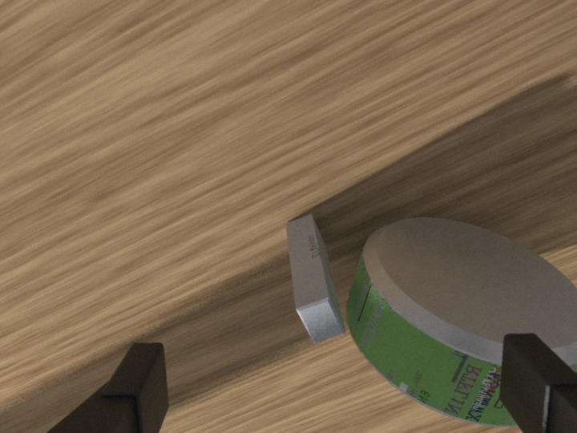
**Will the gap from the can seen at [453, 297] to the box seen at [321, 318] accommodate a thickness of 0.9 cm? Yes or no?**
no

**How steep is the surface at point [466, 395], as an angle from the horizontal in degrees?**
15

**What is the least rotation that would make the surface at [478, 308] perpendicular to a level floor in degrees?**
0

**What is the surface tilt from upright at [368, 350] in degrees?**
25

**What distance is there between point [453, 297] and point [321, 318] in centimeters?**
4.4

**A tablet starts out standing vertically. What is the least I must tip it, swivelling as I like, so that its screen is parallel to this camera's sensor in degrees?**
59

